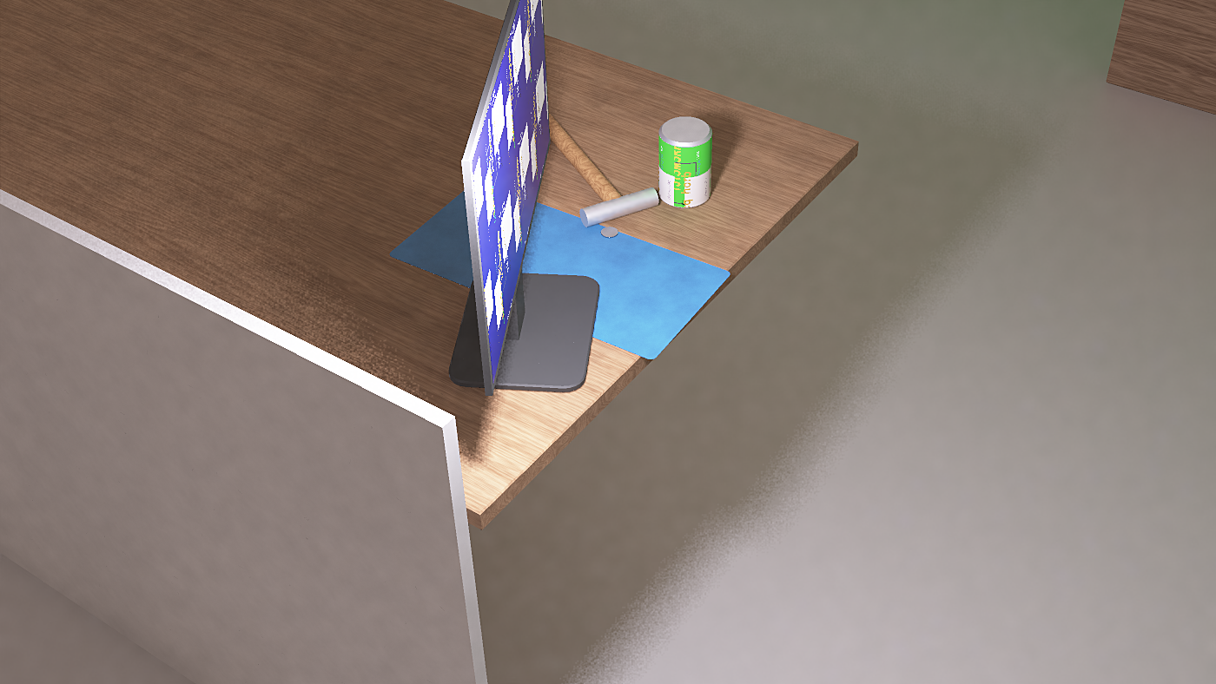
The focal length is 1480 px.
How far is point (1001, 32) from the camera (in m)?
3.899
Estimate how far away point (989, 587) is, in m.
2.501
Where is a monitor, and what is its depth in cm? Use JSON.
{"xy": [503, 229], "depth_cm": 163.9}
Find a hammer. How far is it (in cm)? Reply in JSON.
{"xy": [599, 183], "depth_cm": 209.6}
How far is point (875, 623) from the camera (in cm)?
244.8
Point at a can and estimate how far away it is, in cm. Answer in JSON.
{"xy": [684, 161], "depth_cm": 203.2}
